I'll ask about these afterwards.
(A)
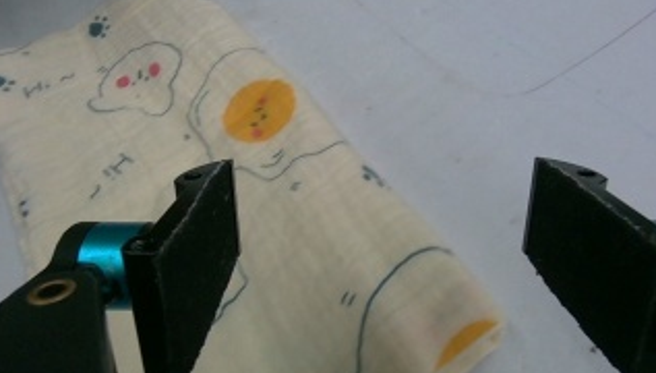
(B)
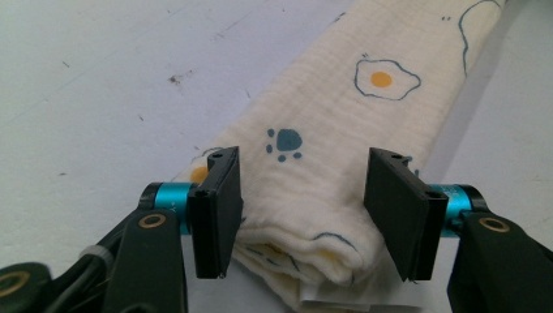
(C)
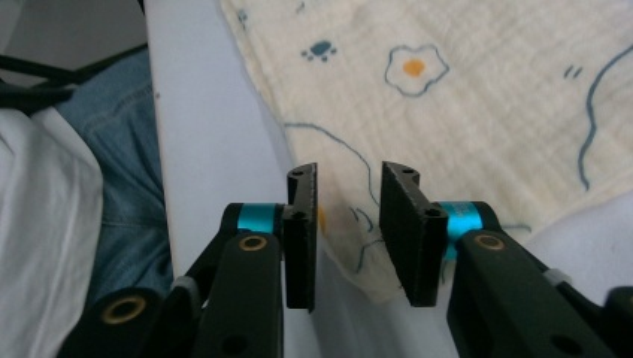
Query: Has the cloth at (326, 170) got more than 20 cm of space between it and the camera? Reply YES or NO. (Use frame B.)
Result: NO.
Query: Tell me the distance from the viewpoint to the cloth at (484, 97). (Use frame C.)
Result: About 13.1 cm.
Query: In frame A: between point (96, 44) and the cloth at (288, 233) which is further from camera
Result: Looks like point (96, 44).
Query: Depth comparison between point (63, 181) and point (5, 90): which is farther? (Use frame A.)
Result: Point (5, 90) is deeper.
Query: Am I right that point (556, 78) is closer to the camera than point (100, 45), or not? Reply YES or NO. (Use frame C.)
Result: YES.
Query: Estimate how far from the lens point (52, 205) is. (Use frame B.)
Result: Roughly 11.1 cm from the viewpoint.
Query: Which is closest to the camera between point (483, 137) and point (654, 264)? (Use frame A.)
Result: It's point (654, 264).
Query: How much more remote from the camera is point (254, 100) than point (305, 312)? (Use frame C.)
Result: Point (254, 100) sits 5.5 cm further back.
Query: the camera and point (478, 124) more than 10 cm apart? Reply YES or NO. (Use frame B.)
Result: YES.
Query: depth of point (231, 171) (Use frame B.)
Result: Looks like 8.1 cm.
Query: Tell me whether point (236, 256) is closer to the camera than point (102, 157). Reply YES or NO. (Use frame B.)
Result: YES.
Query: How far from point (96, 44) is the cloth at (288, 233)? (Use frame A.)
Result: Close to 19.5 cm.
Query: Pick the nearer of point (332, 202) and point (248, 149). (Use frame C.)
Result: Looks like point (332, 202).
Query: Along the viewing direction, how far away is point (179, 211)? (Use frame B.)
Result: Estimated at 7.4 cm.
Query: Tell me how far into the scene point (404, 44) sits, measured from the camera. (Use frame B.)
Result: It's 16.2 cm away.
